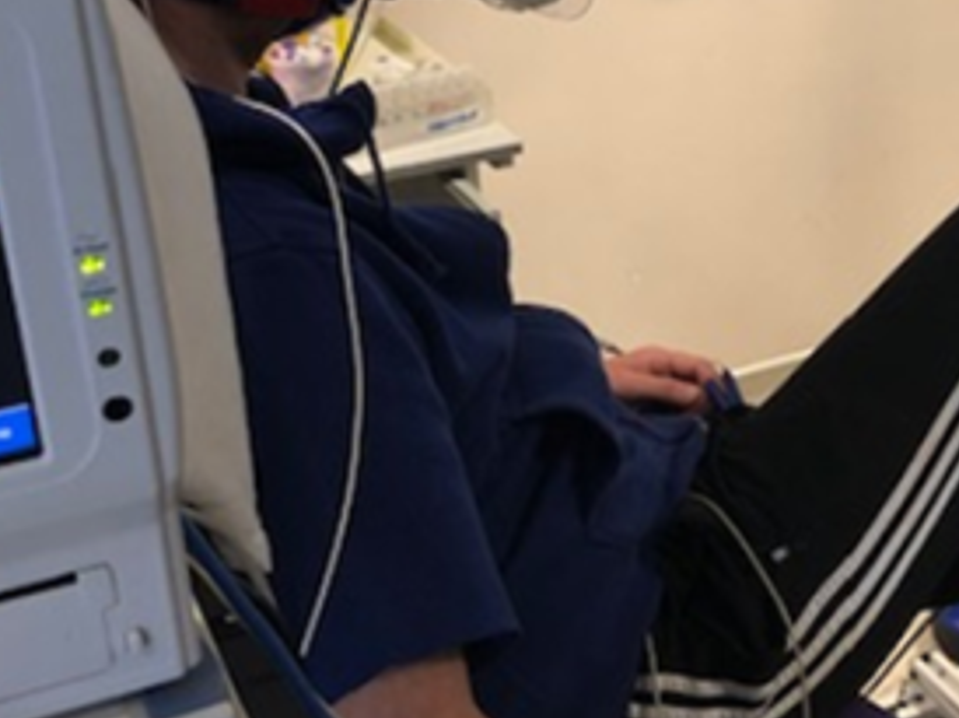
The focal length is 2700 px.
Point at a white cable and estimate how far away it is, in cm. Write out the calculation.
Pixel: (358, 383)
Edges: (288, 117), (309, 649)
Size in pixels = sqrt((309 - 288)^2 + (649 - 117)^2) = 532 px
Actual size ≈ 37.6 cm
Depth = focal length * actual size / size in pixels = 2700 * 37.6 / 532 = 190.8 cm
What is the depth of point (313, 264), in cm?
196.9
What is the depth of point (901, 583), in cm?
236.9
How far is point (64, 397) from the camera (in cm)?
137.2
